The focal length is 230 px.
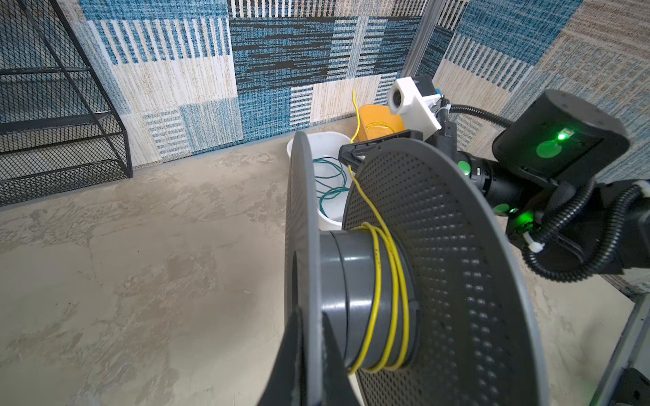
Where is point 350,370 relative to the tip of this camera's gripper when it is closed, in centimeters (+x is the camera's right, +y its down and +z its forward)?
(2.0, 3.0, 1.9)

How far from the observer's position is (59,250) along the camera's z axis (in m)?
0.371

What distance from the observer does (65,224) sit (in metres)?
0.400

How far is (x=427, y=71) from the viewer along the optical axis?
0.720m

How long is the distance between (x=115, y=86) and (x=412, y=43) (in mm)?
776

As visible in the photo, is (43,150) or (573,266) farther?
(43,150)

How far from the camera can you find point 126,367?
292 millimetres

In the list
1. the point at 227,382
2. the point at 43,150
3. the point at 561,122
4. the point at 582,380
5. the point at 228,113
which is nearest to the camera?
the point at 561,122

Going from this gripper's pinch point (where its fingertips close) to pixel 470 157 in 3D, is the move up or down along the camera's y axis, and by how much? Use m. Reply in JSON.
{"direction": "up", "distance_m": 0.090}

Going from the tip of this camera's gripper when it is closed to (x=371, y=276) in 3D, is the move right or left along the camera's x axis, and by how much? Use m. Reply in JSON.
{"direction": "right", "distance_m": 0.032}

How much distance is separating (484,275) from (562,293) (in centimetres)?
57.4

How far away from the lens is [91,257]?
37.0 cm

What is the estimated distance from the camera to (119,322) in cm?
32.1

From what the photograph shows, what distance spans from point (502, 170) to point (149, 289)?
1.626 ft

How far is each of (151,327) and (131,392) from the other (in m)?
0.068

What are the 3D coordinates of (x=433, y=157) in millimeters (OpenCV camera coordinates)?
(59, -18, 111)

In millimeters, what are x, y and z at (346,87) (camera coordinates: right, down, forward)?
(103, -308, 690)

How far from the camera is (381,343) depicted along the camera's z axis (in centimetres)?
11.3

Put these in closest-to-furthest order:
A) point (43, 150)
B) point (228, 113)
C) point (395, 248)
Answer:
point (395, 248) → point (43, 150) → point (228, 113)

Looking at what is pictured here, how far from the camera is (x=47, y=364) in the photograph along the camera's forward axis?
0.284m

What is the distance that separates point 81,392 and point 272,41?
2.023 ft

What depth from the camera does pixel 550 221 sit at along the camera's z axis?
215 mm

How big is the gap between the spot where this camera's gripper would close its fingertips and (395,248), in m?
0.064

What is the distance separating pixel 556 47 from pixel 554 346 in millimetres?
540

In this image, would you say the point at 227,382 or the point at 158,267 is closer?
the point at 227,382

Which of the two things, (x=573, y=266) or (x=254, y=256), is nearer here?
(x=573, y=266)

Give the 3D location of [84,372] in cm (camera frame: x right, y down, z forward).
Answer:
(-28.4, 20.7, 28.4)
